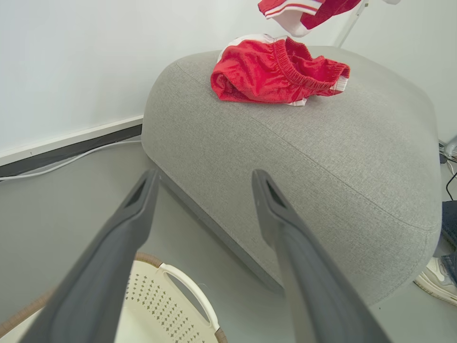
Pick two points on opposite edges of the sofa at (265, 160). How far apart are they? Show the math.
True size ≈ 50.8 cm
Edges: (141, 139), (441, 191)
Size in the image = √((441 - 141)² + (191 - 139)²) = 304 px
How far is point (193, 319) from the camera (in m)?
0.302
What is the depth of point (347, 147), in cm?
31.7
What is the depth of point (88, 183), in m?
0.519
